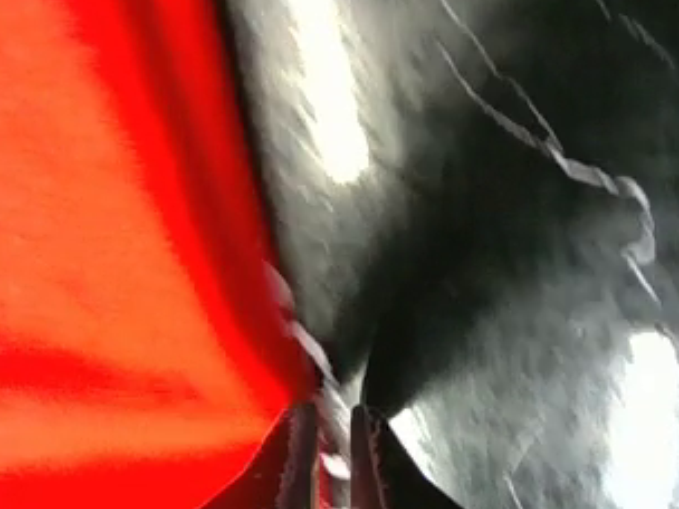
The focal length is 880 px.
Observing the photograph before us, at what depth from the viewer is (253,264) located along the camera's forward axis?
0.431 feet

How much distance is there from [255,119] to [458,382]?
5.3 centimetres

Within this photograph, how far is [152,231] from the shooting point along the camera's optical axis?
0.13 meters

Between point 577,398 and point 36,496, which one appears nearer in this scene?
point 577,398

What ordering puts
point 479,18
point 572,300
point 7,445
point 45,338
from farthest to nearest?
point 7,445 → point 45,338 → point 572,300 → point 479,18

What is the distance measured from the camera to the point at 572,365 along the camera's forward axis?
129 mm

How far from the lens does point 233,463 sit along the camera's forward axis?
15.9 centimetres

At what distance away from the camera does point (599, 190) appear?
0.11 m

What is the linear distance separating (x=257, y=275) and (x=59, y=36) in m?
0.04

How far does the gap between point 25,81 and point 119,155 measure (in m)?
0.01

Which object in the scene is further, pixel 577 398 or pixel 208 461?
pixel 208 461

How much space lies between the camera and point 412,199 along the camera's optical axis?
0.12 metres

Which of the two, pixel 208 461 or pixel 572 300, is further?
pixel 208 461

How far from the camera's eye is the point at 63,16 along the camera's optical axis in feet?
0.35

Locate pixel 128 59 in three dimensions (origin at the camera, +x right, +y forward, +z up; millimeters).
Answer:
(-26, 109, 24)

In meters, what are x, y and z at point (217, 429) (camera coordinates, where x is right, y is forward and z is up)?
(-0.022, 0.153, -0.031)

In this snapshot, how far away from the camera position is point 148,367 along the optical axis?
5.75 inches

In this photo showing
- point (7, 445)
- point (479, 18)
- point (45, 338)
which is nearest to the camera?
point (479, 18)

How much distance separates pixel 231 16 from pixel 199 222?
0.03m

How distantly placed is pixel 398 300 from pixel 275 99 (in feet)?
0.12

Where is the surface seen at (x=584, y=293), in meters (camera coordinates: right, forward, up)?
(0.034, 0.121, -0.005)

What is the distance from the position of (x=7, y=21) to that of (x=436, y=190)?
0.06 metres

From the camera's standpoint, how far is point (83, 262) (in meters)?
0.13
